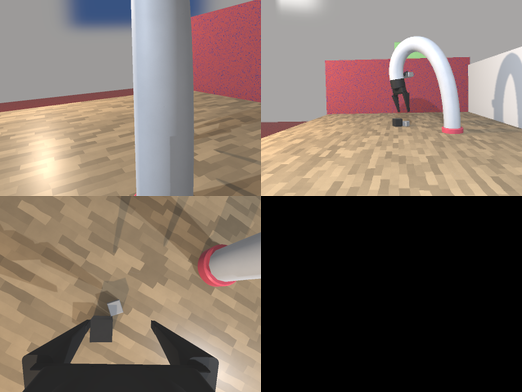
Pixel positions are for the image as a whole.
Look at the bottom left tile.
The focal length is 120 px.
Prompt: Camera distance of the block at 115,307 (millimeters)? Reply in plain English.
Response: From the viewpoint of this photo, the block at 115,307 is 217 millimetres away.

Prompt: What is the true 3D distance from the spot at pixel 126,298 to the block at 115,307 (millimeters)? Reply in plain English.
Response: The block at 115,307 lies at a distance from the spot at pixel 126,298 of about 39 millimetres.

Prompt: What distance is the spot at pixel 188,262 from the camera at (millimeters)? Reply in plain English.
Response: From the lens, the spot at pixel 188,262 is about 272 millimetres away.

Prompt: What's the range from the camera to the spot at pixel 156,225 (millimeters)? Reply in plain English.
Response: The z-distance from the camera to the spot at pixel 156,225 is 259 millimetres.

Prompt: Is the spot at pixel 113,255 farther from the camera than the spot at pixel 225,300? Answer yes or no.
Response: no

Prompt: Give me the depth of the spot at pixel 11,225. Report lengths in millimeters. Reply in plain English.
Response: The camera depth at the spot at pixel 11,225 is 205 millimetres.

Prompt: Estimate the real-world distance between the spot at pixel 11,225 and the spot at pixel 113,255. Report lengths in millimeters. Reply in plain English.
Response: The 3D distance between the spot at pixel 11,225 and the spot at pixel 113,255 comes to 204 millimetres.

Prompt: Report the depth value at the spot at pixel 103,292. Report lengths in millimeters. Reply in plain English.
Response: From where the picture was taken, the spot at pixel 103,292 is about 237 millimetres away.

